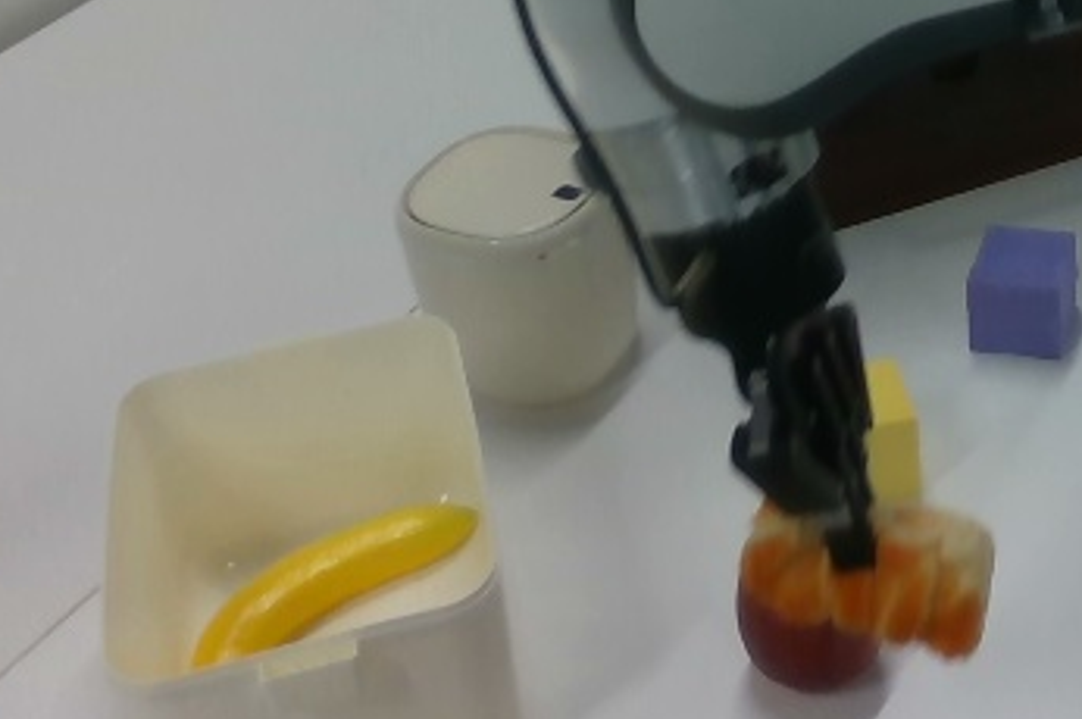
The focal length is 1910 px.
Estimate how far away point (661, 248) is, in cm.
77.8
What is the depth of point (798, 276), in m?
0.769
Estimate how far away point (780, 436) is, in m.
0.762
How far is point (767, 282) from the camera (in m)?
0.763
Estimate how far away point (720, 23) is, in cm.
61.1
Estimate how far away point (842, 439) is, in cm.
80.2
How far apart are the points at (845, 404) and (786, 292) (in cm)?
8.2
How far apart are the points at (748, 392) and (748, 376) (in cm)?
0.6
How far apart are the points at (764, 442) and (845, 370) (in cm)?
7.5
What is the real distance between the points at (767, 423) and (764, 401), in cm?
1.0
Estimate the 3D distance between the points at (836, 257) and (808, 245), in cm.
2.0
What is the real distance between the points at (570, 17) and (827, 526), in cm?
25.1
